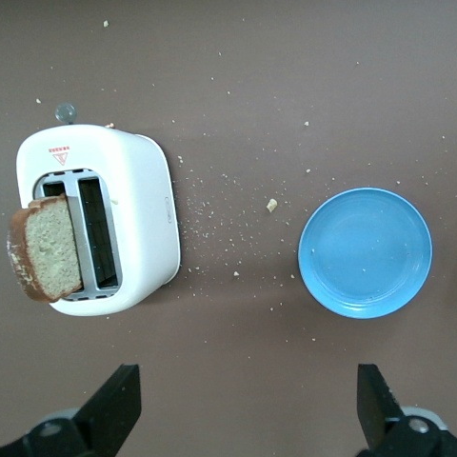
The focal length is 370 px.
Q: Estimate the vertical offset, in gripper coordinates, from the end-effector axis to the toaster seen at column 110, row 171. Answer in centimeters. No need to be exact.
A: 11 cm up
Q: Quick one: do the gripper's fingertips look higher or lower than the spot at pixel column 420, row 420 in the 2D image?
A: higher
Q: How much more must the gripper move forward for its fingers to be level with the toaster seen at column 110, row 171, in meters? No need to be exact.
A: 0.25 m
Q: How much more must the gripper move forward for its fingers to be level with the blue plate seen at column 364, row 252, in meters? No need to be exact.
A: 0.40 m
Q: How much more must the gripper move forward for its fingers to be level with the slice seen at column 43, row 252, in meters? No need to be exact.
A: 0.21 m
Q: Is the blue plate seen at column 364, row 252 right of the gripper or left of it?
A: right
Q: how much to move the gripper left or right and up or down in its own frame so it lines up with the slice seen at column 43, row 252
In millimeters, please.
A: 224 mm left, 24 mm up
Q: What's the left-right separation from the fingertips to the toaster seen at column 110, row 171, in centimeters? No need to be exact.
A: 17 cm left
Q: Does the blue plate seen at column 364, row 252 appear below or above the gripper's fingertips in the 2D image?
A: above
